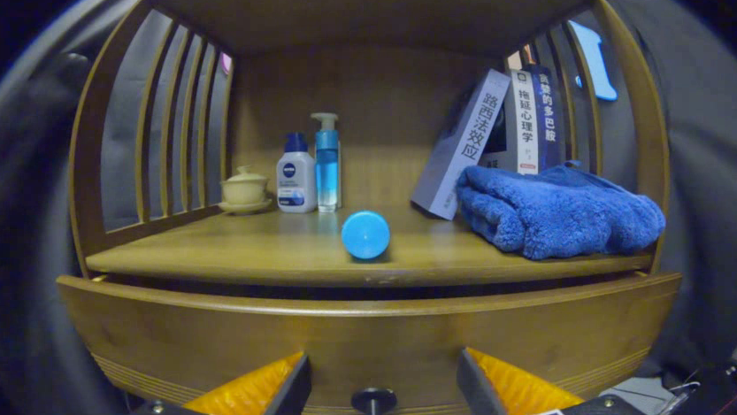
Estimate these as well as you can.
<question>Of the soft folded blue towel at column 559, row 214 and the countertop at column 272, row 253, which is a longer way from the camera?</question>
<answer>the countertop</answer>
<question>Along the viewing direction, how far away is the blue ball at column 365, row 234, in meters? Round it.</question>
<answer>around 0.19 m</answer>
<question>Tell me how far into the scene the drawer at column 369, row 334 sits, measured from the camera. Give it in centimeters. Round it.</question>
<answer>around 13 cm</answer>
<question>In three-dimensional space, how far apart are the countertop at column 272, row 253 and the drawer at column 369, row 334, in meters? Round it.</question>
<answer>around 0.11 m</answer>
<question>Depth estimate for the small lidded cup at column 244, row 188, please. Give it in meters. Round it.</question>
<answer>around 0.42 m</answer>
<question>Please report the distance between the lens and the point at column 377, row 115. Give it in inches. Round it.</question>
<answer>around 20 in</answer>
